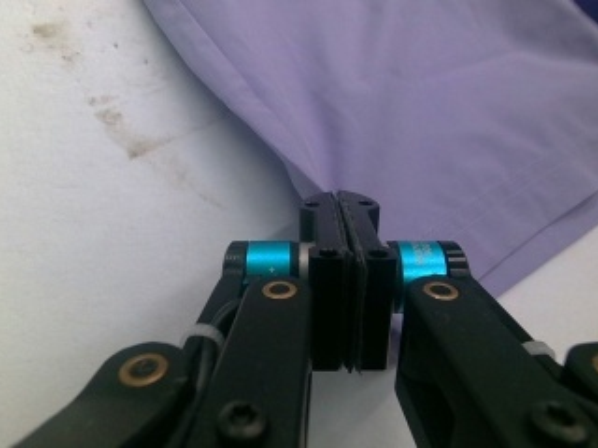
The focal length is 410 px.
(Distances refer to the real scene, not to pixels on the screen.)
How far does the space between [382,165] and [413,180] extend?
12mm

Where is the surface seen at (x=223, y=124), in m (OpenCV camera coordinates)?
(-0.027, -0.035, 0.142)

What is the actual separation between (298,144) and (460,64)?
0.100 metres

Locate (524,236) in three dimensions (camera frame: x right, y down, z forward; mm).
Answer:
(77, 4, 139)

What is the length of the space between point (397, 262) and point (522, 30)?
0.188 metres

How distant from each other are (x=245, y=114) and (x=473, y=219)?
8.3 centimetres

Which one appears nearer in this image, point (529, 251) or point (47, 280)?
point (47, 280)

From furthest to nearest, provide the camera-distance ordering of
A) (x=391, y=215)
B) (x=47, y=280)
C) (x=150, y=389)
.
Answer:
1. (x=391, y=215)
2. (x=47, y=280)
3. (x=150, y=389)

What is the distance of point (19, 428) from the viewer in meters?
0.090

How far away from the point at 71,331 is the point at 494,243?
0.126 metres

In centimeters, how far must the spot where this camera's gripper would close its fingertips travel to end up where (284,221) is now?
2.2

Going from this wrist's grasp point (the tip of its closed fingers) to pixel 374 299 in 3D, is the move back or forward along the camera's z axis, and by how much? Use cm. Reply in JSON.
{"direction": "back", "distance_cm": 3.5}

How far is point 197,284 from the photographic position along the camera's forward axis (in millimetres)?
114

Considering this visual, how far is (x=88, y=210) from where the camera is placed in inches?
4.68

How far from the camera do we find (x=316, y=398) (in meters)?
0.106

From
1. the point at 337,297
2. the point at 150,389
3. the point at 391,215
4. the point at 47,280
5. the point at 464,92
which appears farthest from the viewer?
the point at 464,92

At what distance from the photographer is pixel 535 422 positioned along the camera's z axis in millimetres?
45

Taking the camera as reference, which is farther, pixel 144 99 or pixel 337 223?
pixel 144 99

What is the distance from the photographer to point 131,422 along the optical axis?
0.160 ft

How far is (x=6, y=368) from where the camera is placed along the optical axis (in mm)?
95

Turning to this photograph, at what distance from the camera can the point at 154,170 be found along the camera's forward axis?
13.0cm

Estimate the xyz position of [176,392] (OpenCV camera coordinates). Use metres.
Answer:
(-0.016, 0.023, 0.054)

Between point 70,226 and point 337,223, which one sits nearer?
point 337,223

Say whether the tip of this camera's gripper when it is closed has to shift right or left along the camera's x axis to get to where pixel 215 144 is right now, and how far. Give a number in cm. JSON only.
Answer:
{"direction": "left", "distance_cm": 3.8}

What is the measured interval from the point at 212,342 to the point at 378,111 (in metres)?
0.116

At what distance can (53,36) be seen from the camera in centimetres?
15.3

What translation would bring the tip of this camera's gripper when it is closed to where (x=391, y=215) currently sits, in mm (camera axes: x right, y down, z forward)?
(19, -10, 14)
